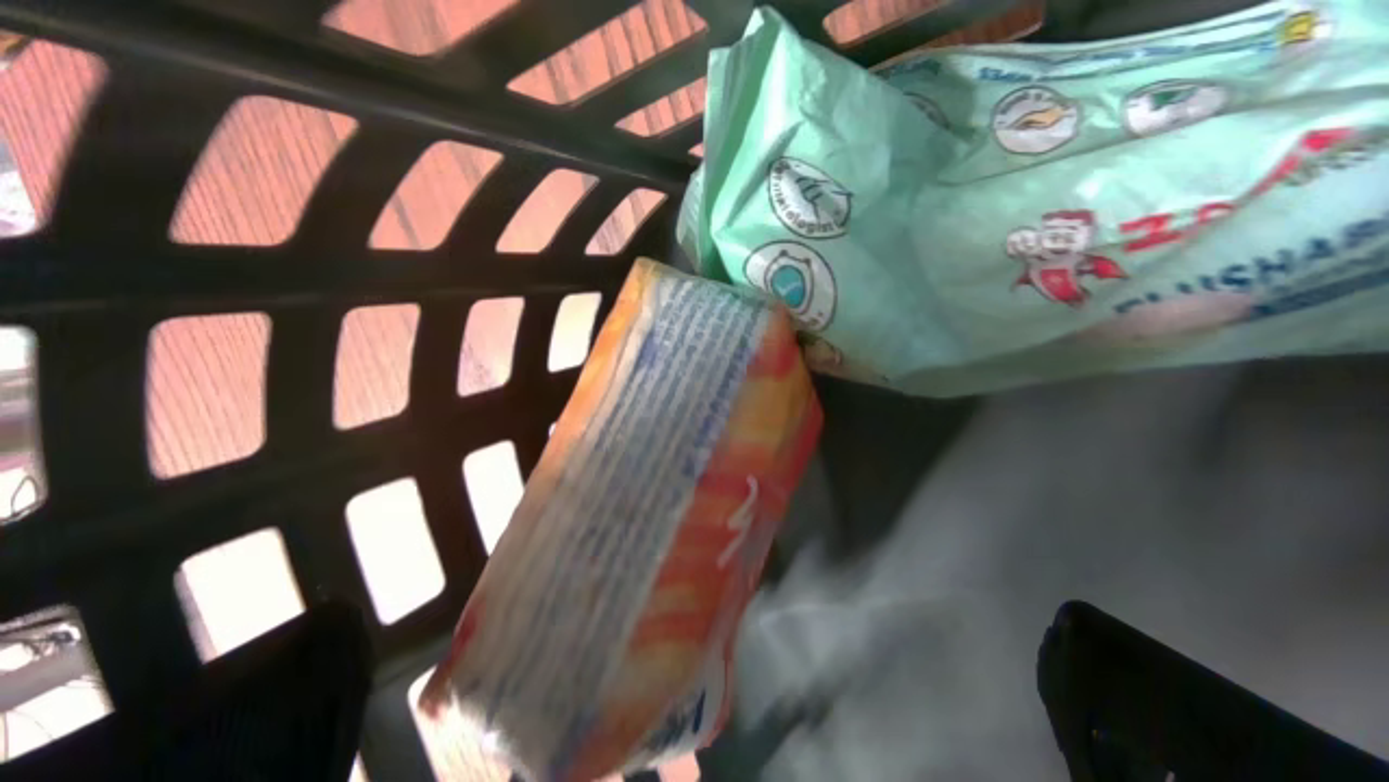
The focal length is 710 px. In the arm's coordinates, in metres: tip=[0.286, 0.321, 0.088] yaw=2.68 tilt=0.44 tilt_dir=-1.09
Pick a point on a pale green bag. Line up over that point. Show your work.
Pale green bag: pixel (1025, 213)
Spot straight below the gripper: (696, 637)
Offset right in the image: about 0.037 m
Offset up in the image: about 0.058 m
Image right, in the arm's axes = (cos(yaw), sin(yaw)) = (cos(2.68), sin(2.68)) = (-0.895, 0.445)
Image up, in the arm's axes = (-sin(yaw), cos(yaw)) = (-0.445, -0.895)
Move = offset right * image right + offset up * image up = 0.037 * (-0.895, 0.445) + 0.058 * (-0.445, -0.895) = (-0.059, -0.035) m
New position = tip + move = (0.286, 0.321) + (-0.059, -0.035) = (0.227, 0.286) m
Length of the move = sqrt((-0.059)^2 + (-0.035)^2) = 0.069 m
Lined up to begin with (within 0.02 m)? 0.069 >= 0.02, so no
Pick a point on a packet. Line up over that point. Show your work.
Packet: pixel (587, 672)
Spot straight below the gripper: (696, 637)
Offset right in the image: about -0.011 m
Offset up in the image: about -0.001 m
Image right, in the arm's axes = (cos(yaw), sin(yaw)) = (cos(2.68), sin(2.68)) = (-0.895, 0.445)
Image up, in the arm's axes = (-sin(yaw), cos(yaw)) = (-0.445, -0.895)
Move = offset right * image right + offset up * image up = -0.011 * (-0.895, 0.445) + (-0.001) * (-0.445, -0.895) = (0.010, -0.004) m
New position = tip + move = (0.286, 0.321) + (0.010, -0.004) = (0.296, 0.317) m
Length of the move = sqrt(0.010^2 + (-0.004)^2) = 0.011 m
Lined up to begin with (within 0.02 m)? 0.011 < 0.02, so yes
